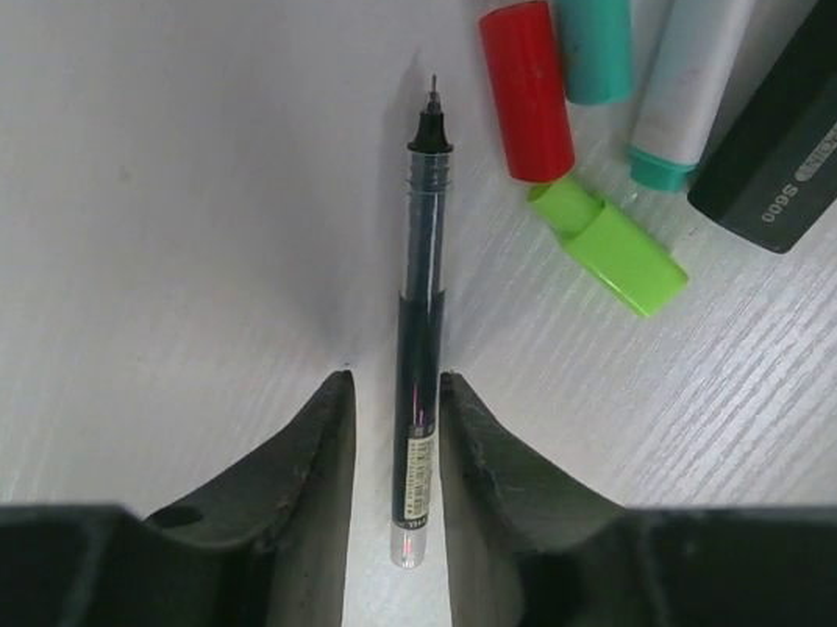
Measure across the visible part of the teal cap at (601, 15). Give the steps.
Physical span ≈ 1.2 cm
Edges: (556, 17), (630, 14)
Apparent span = √((630 − 556)² + (17 − 14)²) = 74 px
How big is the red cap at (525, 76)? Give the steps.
Physical span ≈ 3.1 cm
Edges: (511, 6), (546, 180)
Apparent span = √((546 − 511)² + (180 − 6)²) = 177 px
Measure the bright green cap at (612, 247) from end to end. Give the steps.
Physical span ≈ 3.5 cm
Edges: (541, 185), (670, 298)
Apparent span = √((670 − 541)² + (298 − 185)²) = 171 px
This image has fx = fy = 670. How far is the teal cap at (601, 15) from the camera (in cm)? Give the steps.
Distance from the camera = focal length × physical span ÷ apparent span = 670 × 1.2 ÷ 74 = 10.9 cm
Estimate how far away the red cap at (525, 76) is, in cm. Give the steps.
Distance from the camera = focal length × physical span ÷ apparent span = 670 × 3.1 ÷ 177 = 11.7 cm
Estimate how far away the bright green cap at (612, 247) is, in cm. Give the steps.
Distance from the camera = focal length × physical span ÷ apparent span = 670 × 3.5 ÷ 171 = 13.7 cm
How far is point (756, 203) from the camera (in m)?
0.125
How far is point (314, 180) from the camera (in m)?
0.135
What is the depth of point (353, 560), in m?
0.186
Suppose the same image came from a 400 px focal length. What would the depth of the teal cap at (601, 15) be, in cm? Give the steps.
Distance from the camera = focal length × physical span ÷ apparent span = 400 × 1.2 ÷ 74 = 6.5 cm
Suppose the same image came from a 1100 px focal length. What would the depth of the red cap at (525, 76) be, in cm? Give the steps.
Distance from the camera = focal length × physical span ÷ apparent span = 1100 × 3.1 ÷ 177 = 19.3 cm
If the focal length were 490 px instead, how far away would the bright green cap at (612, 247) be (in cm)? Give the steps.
Distance from the camera = focal length × physical span ÷ apparent span = 490 × 3.5 ÷ 171 = 10.0 cm
